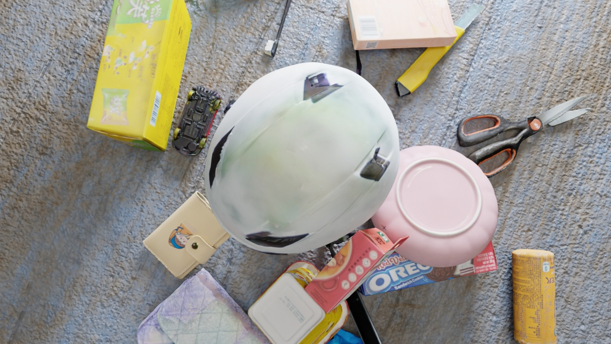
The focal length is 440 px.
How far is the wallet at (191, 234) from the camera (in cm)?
64.4
